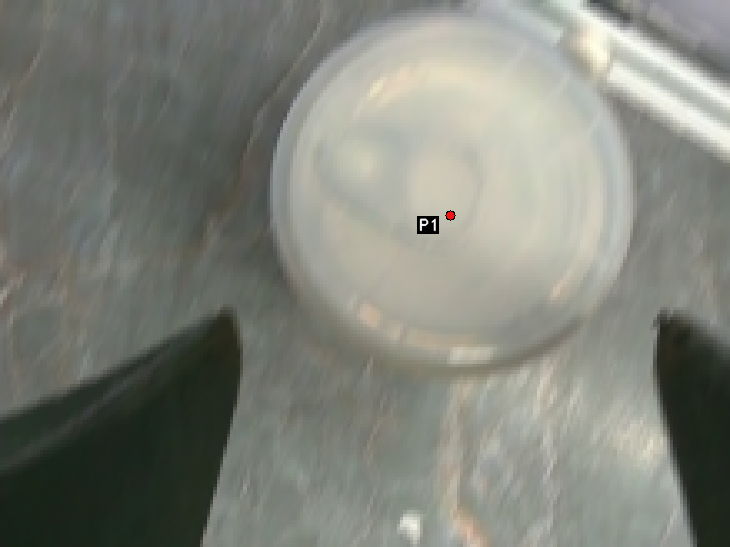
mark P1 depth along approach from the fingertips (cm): 0.6
